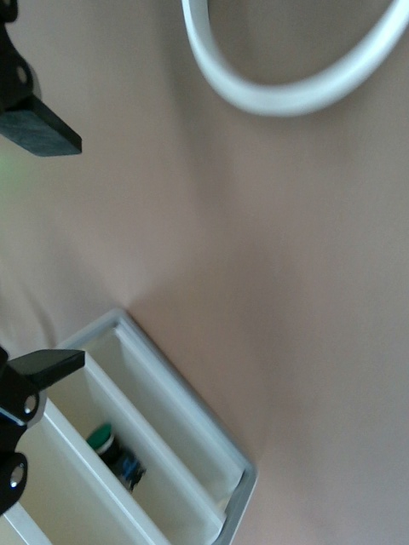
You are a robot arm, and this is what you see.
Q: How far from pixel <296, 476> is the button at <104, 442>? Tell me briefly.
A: 235 mm
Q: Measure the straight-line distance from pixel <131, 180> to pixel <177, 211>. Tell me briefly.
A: About 66 mm.
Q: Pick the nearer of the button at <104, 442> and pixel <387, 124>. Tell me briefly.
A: It's pixel <387, 124>.
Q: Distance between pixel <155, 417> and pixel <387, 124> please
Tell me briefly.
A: Approximately 390 mm.
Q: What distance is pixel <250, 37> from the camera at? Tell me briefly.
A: About 246 mm from the camera.
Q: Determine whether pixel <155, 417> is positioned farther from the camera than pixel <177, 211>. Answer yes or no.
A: Yes.
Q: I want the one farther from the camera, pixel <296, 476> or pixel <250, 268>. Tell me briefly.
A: My answer is pixel <296, 476>.
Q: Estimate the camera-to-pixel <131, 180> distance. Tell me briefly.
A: I'd estimate 358 mm.
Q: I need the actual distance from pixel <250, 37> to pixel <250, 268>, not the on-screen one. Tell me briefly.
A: It's about 188 mm.
